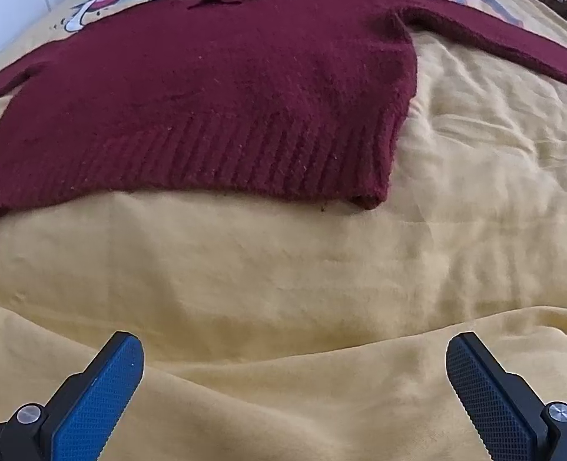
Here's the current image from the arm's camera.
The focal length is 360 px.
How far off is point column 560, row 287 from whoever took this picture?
180 mm
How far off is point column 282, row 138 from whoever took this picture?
255 mm
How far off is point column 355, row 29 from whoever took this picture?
360 mm
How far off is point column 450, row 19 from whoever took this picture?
335 mm
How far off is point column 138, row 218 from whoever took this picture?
236 mm
